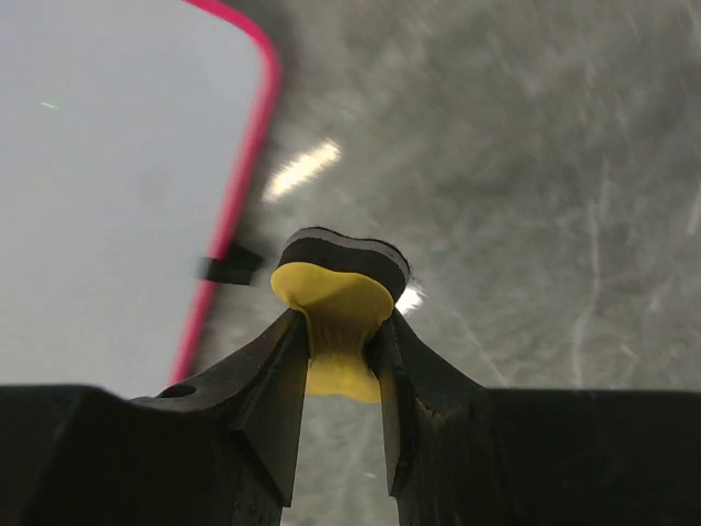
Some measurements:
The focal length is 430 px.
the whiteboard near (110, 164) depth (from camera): 263 millimetres
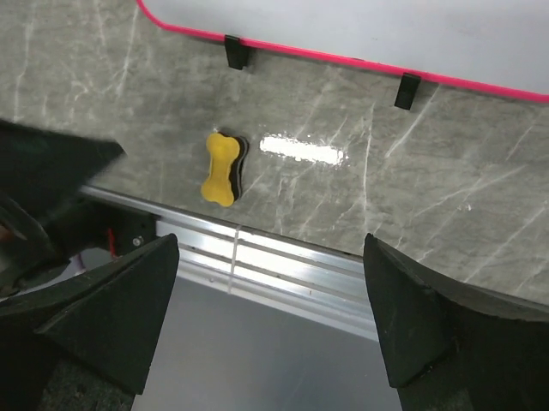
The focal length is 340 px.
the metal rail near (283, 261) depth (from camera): 372 millimetres
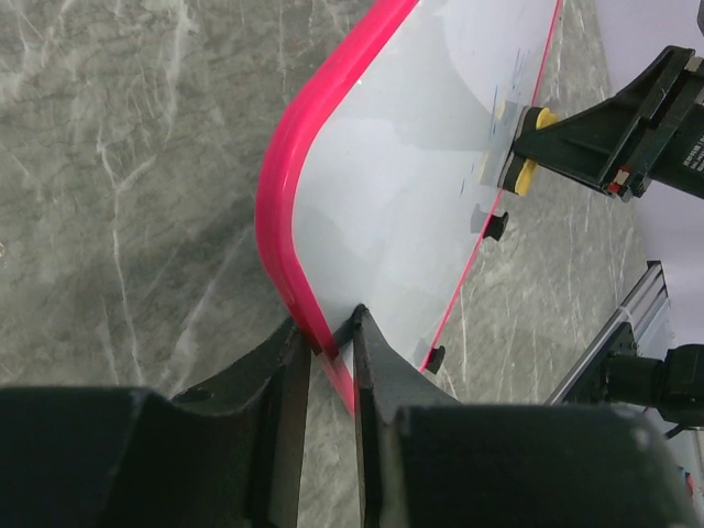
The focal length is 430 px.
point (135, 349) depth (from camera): 233 millimetres
